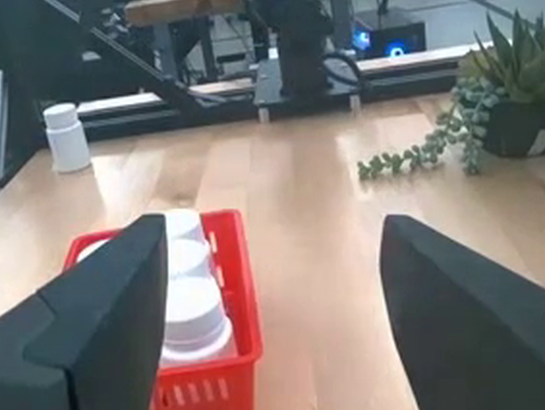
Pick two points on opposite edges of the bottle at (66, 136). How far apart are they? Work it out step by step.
Actual span: about 7.2 cm
Endpoints: (60, 106), (73, 170)
Span in the image = sqrt((73 - 60)^2 + (170 - 106)^2) = 65 px
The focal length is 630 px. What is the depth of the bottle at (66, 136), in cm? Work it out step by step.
Distance from the camera = focal length * actual span / span in the image = 630 * 7.2 / 65 = 69.8 cm
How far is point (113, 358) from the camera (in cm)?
7.4
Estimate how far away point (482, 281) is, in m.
0.077
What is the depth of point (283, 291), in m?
0.419
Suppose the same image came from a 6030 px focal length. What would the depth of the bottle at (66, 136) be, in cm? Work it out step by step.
Distance from the camera = focal length * actual span / span in the image = 6030 * 7.2 / 65 = 667.9 cm
